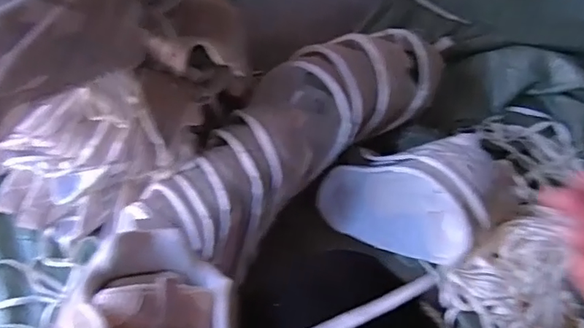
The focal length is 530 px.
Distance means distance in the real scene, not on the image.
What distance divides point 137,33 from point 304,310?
0.358 meters

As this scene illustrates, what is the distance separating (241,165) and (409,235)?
271 millimetres

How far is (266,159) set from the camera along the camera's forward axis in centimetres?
67.1

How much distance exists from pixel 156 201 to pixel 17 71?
9.82 inches

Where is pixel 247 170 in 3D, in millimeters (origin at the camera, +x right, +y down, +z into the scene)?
(-56, 8, 667)

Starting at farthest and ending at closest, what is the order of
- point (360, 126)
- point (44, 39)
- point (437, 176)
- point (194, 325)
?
point (360, 126), point (437, 176), point (44, 39), point (194, 325)

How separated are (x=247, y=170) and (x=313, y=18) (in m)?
0.437

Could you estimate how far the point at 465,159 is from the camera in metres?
0.679

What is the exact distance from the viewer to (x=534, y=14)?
3.185 feet

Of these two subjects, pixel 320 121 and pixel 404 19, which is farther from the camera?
pixel 404 19

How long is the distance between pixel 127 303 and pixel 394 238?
0.520m

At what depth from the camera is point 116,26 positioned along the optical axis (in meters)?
0.528

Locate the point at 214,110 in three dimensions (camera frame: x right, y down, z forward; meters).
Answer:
(-0.109, -0.076, 0.752)

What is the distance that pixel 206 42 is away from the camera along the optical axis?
0.652 m

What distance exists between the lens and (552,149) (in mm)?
831

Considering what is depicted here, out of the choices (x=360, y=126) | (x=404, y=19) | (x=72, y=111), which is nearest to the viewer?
(x=72, y=111)

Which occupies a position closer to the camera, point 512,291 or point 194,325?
point 194,325

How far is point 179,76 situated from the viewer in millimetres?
681

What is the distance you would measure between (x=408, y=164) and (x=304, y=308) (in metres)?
0.420

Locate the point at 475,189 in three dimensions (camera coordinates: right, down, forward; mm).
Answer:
(234, 32, 679)

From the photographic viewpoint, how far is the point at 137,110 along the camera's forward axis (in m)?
0.605

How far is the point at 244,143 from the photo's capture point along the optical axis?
0.691 m

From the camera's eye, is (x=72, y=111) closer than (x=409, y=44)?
Yes
